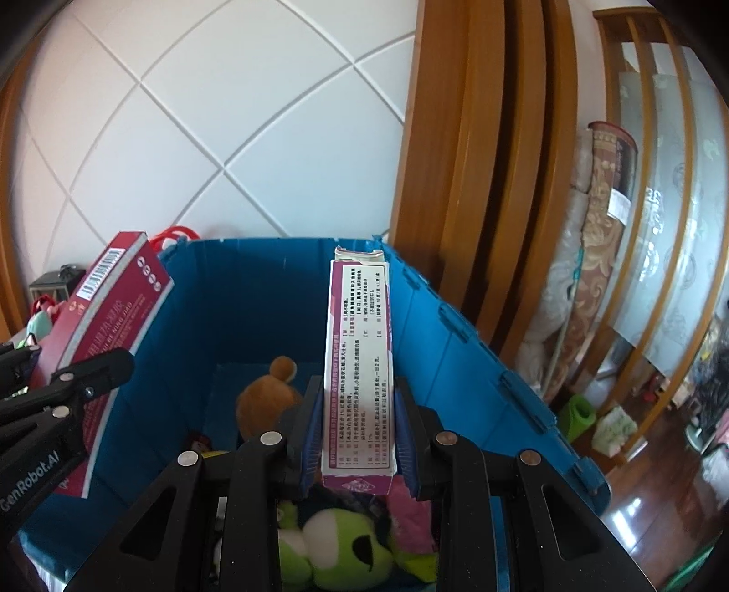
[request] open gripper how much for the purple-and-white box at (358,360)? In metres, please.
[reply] approximately 0.028 metres
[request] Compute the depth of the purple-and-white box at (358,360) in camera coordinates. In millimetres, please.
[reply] approximately 115 millimetres
